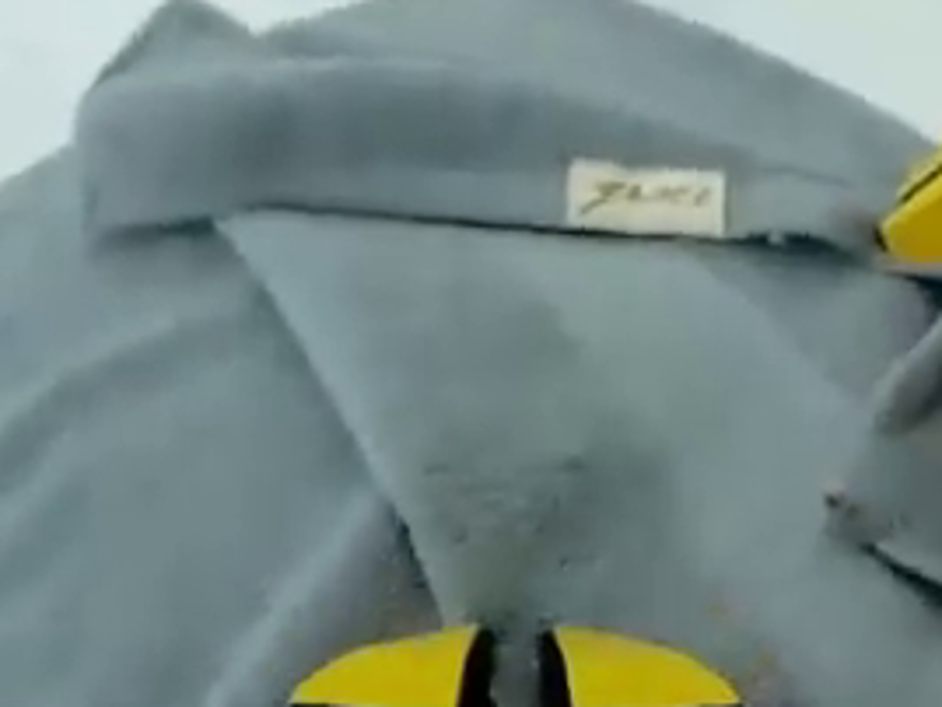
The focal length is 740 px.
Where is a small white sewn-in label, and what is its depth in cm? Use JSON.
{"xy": [614, 197], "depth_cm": 19.9}
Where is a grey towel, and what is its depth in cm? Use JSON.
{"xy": [271, 383], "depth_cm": 16.6}
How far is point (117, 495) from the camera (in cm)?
14.8
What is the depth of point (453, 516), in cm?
13.4
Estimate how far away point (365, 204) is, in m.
0.200
